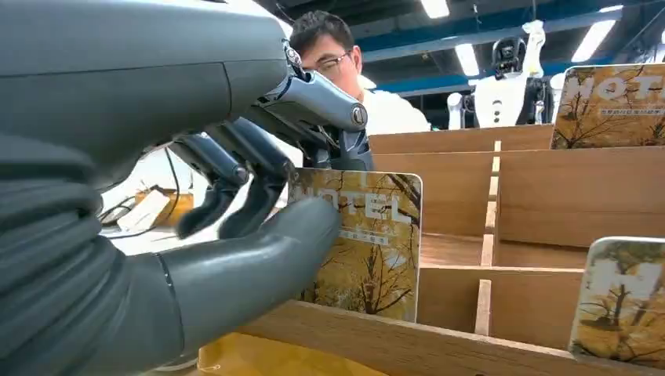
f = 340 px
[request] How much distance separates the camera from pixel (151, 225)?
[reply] ~65.1 centimeters
